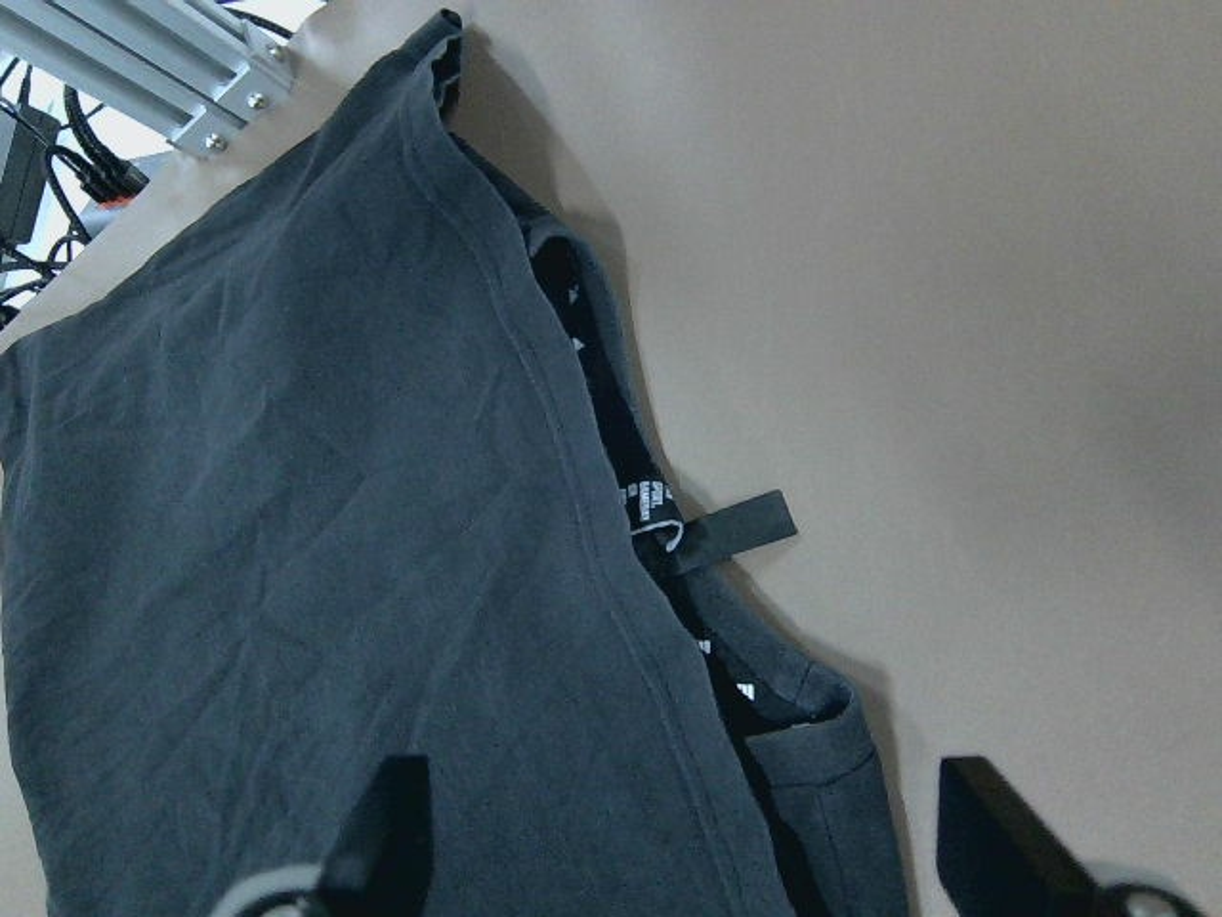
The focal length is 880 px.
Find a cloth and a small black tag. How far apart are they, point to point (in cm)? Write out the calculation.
Cloth: pixel (289, 480), depth ≈ 38.7 cm
Small black tag: pixel (736, 526), depth ≈ 28.4 cm
Gap in the image plane ≈ 18.2 cm
Depth gap = 38.7 - 28.4 = 10.3 cm
Distance = √(gap in the image plane² + depth gap²) = √(18.2² + 10.3²) = 20.9 cm
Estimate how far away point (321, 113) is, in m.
0.439
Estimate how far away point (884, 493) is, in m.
0.265
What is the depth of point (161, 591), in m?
0.417
